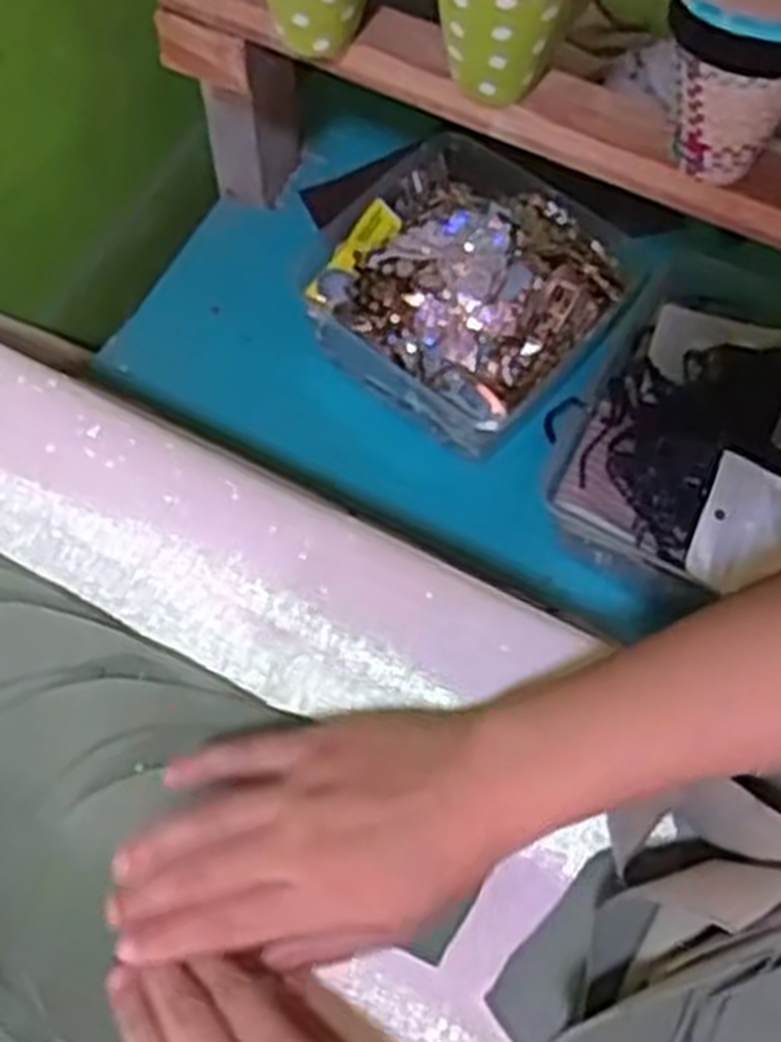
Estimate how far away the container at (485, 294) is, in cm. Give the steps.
Opposite edges: (312, 186), (571, 370)
Actual span ≈ 18.6 cm
Apparent span = √((571 − 312)² + (370 − 186)²) = 318 px
Focal length ≈ 1220 px
Depth = focal length × actual span / apparent span = 1220 × 18.6 / 318 = 71.4 cm
